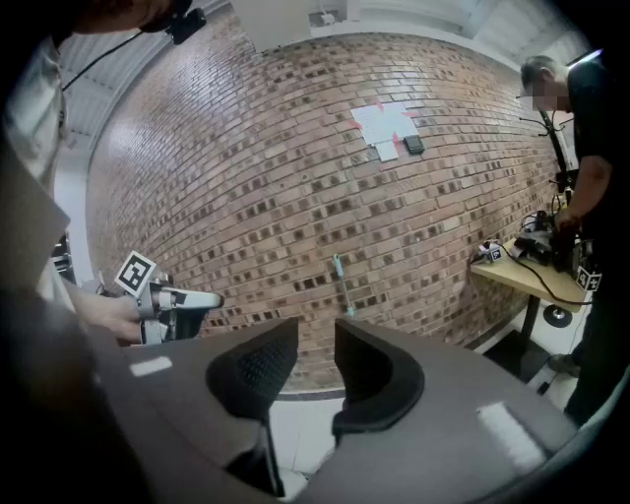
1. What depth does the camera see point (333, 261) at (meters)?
The distance between the lens and point (333, 261) is 0.683 m.
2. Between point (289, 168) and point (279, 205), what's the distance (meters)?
Measured point to point, point (289, 168) and point (279, 205) are 0.179 m apart.
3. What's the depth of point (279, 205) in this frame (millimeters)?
Point (279, 205) has a depth from the camera of 673 mm.
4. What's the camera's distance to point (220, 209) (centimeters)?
Relative to the camera, point (220, 209) sits at a depth of 70.9 cm.
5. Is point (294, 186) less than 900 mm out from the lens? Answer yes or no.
Yes.
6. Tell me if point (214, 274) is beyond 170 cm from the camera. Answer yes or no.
No.
